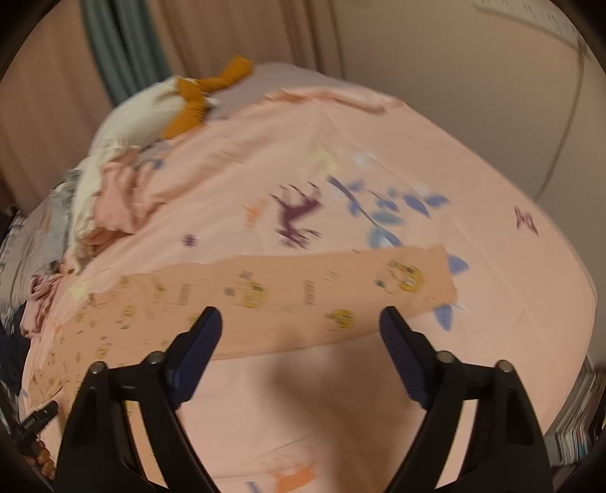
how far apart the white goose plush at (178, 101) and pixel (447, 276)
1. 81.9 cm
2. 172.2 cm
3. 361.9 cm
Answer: 1
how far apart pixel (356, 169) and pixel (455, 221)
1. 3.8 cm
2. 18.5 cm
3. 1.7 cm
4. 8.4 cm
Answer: 2
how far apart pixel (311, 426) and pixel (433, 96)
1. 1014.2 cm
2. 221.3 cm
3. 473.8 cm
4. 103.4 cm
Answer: 4
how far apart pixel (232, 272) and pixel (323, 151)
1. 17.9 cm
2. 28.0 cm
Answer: 2
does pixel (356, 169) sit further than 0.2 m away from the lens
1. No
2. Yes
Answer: 2
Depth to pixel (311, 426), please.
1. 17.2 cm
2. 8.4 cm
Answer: 1
